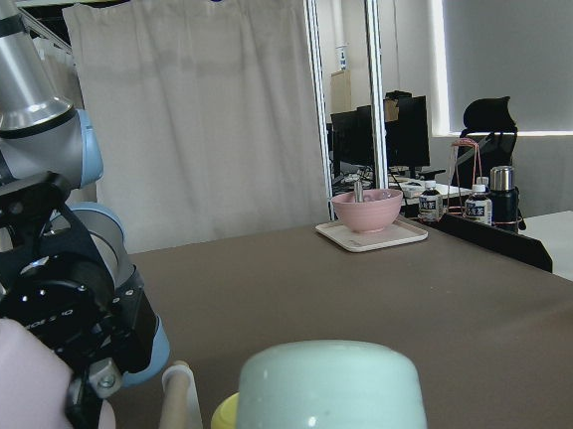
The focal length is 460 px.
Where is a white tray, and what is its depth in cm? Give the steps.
Pixel: (397, 233)
Edge pixels: (326, 236), (426, 236)
Apparent size = 426 - 326 = 100 px
Real size ≈ 25.7 cm
Distance = focal length · real size / apparent size = 460 · 25.7 / 100 = 118.2 cm
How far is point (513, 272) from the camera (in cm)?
85.8
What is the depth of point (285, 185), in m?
2.01
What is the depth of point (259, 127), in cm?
196.1
